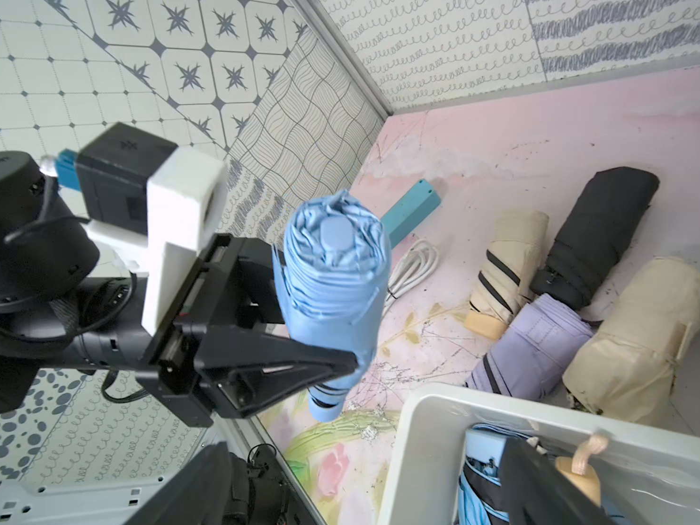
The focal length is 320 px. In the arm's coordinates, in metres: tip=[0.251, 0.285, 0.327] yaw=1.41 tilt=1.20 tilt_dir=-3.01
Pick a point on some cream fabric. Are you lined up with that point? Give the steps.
Cream fabric: at (619, 375)
Spot straight below the gripper: (563, 511)
Offset right in the image ≈ 0.082 m
Offset up in the image ≈ 0.082 m
Image right, in the arm's axes = (cos(yaw), sin(yaw)) = (cos(1.41), sin(1.41)) = (0.160, 0.987)
Image up, in the arm's axes = (-sin(yaw), cos(yaw)) = (-0.987, 0.160)
Move = offset right × image right + offset up × image up = 0.082 × (0.160, 0.987) + 0.082 × (-0.987, 0.160) = (-0.068, 0.094) m
Goal = tip + move = (0.251, 0.285) + (-0.068, 0.094) = (0.183, 0.379) m
Length of the move = √((-0.068)² + 0.094²) = 0.116 m
Lined up (within 0.02 m)? 0.116 ≥ 0.02, so no
